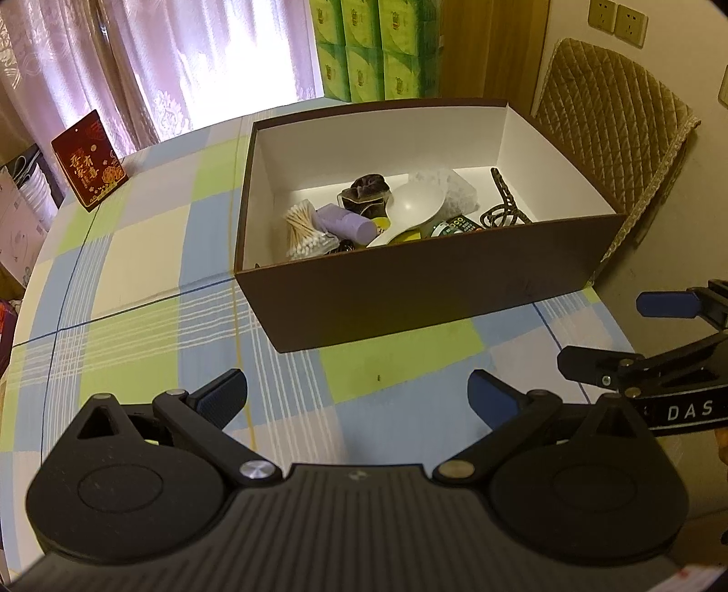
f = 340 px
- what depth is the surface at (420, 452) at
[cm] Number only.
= 24.3
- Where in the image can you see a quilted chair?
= (614, 114)
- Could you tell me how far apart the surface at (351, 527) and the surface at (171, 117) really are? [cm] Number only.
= 164.3
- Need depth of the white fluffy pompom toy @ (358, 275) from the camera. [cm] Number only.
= White fluffy pompom toy not found.
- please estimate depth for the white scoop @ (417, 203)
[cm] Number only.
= 37.7
